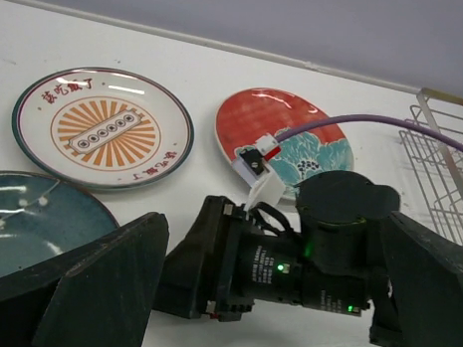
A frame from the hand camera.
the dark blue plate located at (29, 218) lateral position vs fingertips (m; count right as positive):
-0.250
